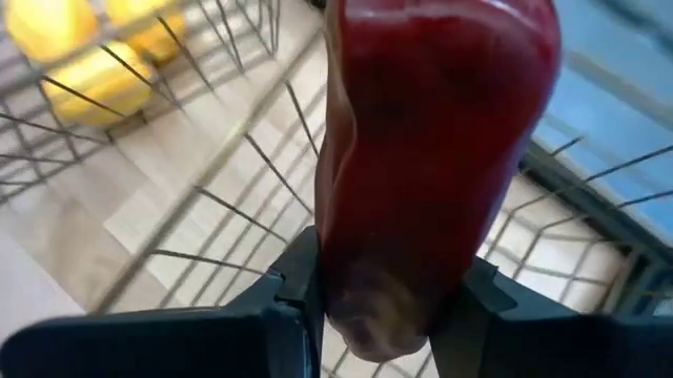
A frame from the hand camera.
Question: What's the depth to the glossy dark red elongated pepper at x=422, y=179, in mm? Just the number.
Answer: 63

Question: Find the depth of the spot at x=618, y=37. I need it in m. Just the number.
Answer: 0.270

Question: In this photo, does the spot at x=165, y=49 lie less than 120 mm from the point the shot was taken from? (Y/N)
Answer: N

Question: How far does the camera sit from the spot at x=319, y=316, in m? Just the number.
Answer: 0.081

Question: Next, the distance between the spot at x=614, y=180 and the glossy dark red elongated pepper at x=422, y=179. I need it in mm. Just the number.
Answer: 255

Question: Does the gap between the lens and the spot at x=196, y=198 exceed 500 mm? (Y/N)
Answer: N

